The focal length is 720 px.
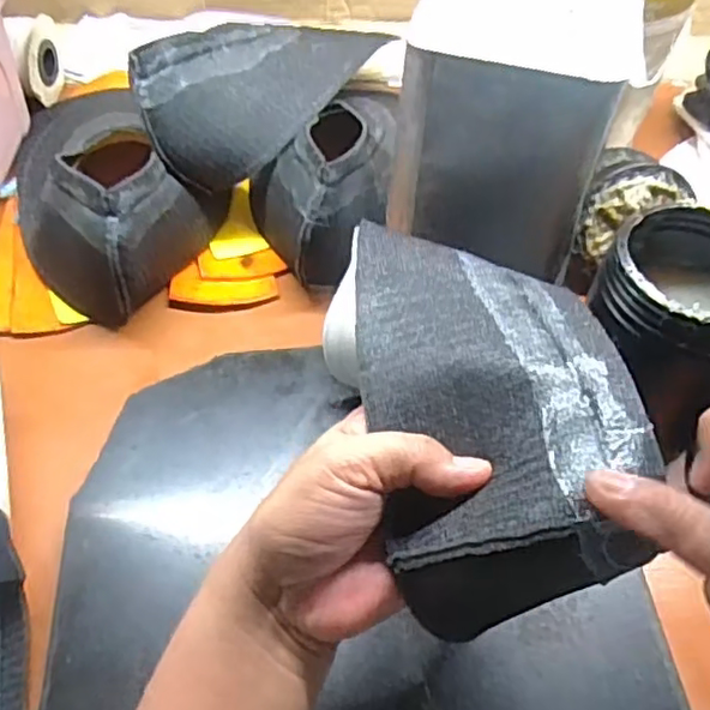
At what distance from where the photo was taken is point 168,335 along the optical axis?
0.515 meters

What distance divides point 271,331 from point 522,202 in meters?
0.213

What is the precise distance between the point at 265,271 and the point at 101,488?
0.676ft

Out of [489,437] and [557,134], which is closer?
[489,437]

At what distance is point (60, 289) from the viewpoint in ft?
1.704

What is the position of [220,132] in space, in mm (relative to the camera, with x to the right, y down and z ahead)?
(-92, -152, 493)

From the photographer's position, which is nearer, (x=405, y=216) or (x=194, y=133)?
(x=405, y=216)

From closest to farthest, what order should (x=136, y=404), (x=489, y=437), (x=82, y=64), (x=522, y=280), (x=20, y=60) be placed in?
(x=489, y=437) < (x=522, y=280) < (x=136, y=404) < (x=20, y=60) < (x=82, y=64)

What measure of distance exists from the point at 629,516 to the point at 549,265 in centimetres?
22.3

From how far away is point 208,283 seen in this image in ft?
1.757

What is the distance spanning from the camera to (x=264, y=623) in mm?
269

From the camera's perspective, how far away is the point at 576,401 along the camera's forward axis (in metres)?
0.260

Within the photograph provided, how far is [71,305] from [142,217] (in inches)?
4.08

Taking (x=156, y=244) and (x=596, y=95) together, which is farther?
(x=156, y=244)

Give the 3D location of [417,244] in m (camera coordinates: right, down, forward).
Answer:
(0.029, -0.051, 0.329)

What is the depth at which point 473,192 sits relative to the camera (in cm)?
38.5

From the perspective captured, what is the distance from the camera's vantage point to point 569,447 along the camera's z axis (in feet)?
0.820

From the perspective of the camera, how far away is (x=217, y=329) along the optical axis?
1.713 ft

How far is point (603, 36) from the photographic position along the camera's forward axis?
34.8cm

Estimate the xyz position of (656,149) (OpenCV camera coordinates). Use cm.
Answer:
(27.8, -18.9, 66.5)

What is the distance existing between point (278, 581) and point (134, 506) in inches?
6.72

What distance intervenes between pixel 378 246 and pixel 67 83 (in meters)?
0.478

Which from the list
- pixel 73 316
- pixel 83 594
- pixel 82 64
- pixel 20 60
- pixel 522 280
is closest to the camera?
pixel 522 280
